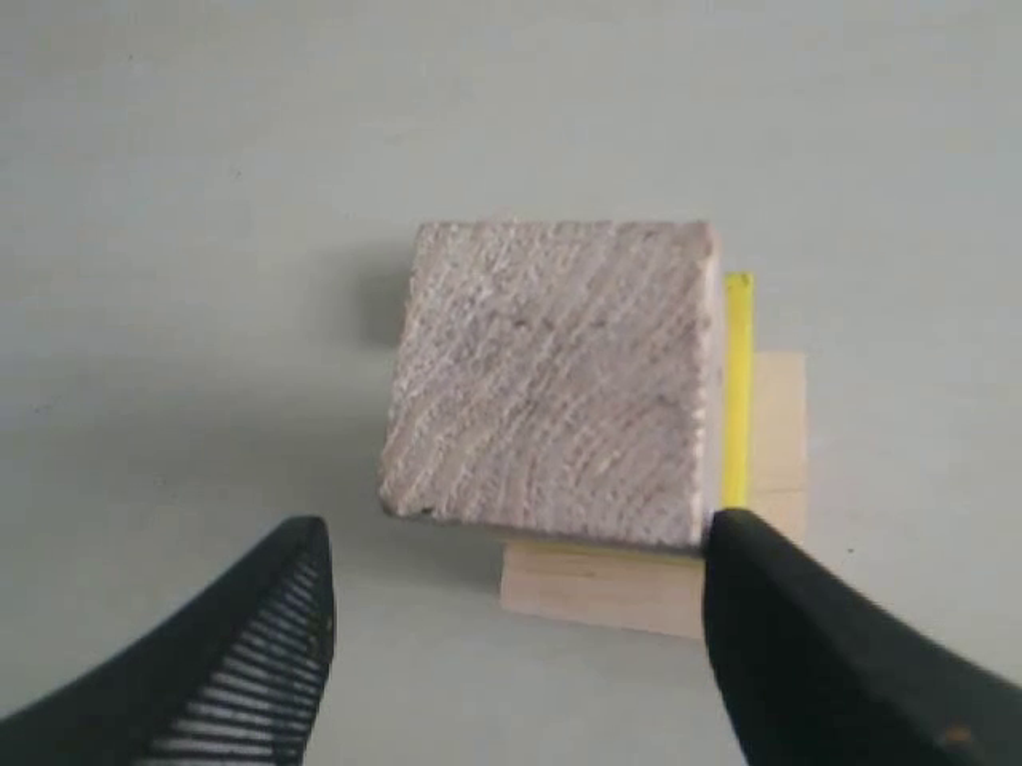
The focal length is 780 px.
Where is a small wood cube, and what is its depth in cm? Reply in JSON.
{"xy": [559, 406], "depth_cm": 12.4}
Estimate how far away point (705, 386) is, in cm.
12.0
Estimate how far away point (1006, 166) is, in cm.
30.1
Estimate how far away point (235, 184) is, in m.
0.429
